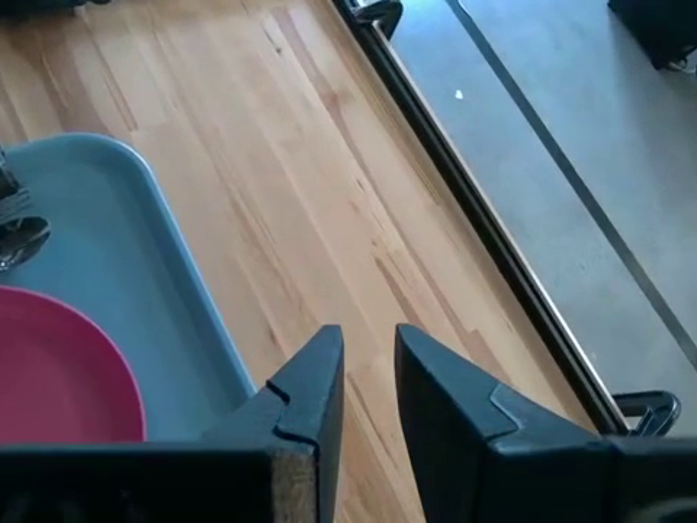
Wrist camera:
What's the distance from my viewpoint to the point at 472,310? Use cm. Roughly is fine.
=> About 53 cm
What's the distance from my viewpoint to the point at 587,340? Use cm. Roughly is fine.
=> About 167 cm
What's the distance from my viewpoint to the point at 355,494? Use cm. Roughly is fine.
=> About 42 cm
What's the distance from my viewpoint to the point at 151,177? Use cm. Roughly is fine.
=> About 44 cm
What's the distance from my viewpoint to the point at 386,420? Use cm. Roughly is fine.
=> About 46 cm
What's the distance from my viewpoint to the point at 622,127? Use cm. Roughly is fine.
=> About 218 cm
